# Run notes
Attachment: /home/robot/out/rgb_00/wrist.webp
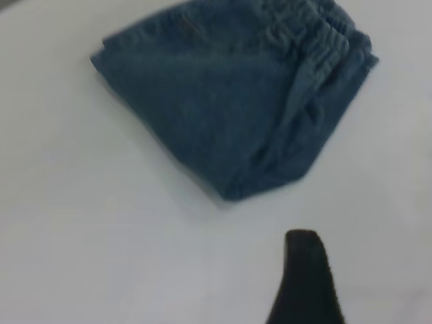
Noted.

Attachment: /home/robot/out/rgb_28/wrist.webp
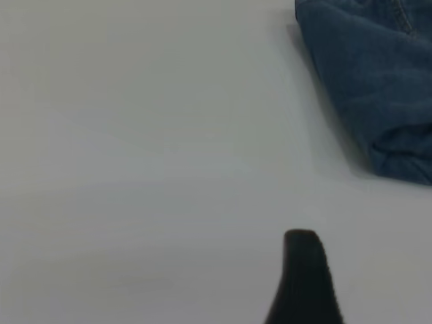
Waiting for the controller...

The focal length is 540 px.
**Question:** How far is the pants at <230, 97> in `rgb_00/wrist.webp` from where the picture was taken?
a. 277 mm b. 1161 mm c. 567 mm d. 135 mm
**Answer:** c. 567 mm

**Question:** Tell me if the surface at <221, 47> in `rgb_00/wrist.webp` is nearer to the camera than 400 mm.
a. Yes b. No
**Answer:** b. No

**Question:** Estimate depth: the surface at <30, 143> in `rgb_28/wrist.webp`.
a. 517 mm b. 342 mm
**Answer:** a. 517 mm

